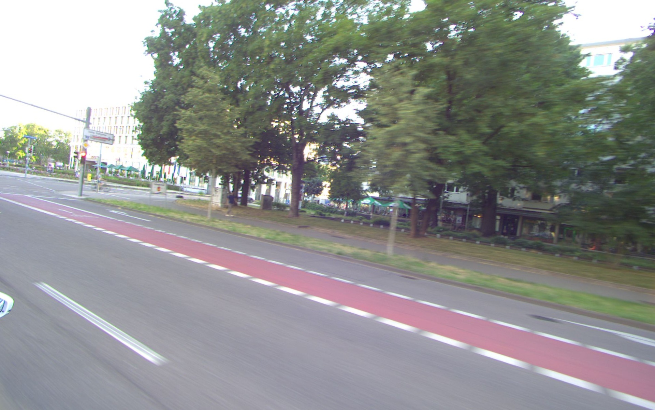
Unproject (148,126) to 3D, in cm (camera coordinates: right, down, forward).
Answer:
(-1282, -595, 2392)

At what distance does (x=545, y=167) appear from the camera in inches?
688

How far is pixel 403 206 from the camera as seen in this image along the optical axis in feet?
149

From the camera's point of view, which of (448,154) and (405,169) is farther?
(448,154)

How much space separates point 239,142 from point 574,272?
15641 mm

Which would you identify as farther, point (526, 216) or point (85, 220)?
point (526, 216)

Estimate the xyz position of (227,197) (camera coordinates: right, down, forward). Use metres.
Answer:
(-7.91, -1.25, 26.12)

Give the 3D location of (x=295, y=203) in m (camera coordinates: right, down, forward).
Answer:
(-2.35, -0.75, 23.92)

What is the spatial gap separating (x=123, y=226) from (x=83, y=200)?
13.9m

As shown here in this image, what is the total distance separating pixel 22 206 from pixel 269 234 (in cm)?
997

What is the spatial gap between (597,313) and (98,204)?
81.3 feet

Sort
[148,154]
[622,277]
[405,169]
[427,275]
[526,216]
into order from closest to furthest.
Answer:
[427,275], [405,169], [622,277], [148,154], [526,216]

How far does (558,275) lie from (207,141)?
16.6m

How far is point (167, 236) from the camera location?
11.0 metres

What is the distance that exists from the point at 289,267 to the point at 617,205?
13349 millimetres

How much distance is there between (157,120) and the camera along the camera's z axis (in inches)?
891

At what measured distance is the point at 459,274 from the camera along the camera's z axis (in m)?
11.0

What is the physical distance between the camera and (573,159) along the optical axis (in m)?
18.5

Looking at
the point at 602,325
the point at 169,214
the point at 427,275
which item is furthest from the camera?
the point at 169,214

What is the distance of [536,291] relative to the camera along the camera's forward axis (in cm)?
972

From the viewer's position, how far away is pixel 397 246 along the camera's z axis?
1644 cm

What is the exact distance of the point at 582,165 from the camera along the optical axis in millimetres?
14984
